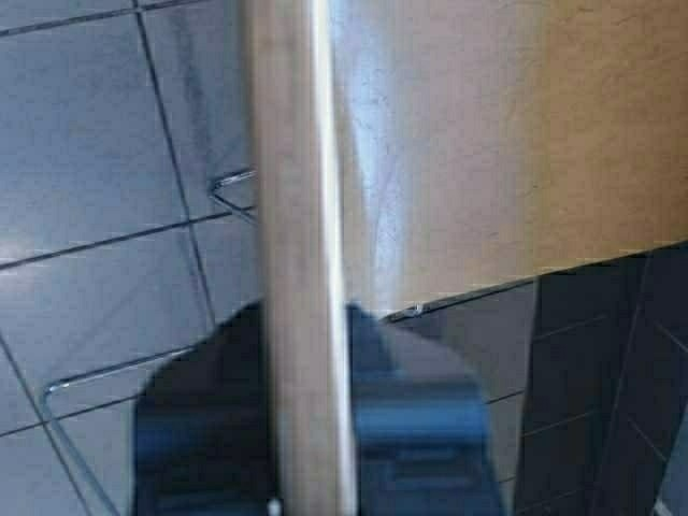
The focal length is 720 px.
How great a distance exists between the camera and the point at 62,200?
2.909 feet

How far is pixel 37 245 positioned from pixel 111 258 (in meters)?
0.092

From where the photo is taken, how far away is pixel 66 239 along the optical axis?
91.4 cm

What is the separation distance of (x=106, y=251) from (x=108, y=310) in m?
0.093

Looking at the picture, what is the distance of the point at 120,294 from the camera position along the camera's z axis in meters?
0.980

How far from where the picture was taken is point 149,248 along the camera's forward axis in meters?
0.959

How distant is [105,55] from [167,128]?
11.0 centimetres

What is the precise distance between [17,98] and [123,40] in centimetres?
13.6

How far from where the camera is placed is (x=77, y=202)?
89.4cm

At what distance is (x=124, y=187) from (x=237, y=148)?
0.150m

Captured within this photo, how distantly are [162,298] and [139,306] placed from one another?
0.034 m

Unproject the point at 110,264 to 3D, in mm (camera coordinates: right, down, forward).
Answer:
(-313, -17, 952)

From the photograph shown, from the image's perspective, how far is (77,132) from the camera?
0.850 meters

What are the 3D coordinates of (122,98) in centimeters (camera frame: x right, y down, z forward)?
(-26.4, -21.2, 84.6)

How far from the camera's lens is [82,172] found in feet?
2.874

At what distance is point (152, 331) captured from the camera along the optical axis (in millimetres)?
1026

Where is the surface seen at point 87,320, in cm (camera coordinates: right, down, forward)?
(-35.4, 6.0, 98.4)

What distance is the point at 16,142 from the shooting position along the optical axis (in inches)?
32.79
